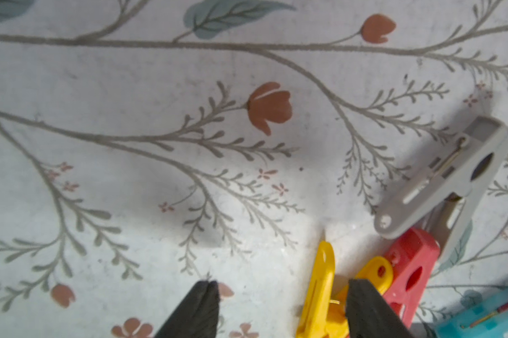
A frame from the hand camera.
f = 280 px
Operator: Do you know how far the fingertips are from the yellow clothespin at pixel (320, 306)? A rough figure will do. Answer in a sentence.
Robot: It measures 19mm.
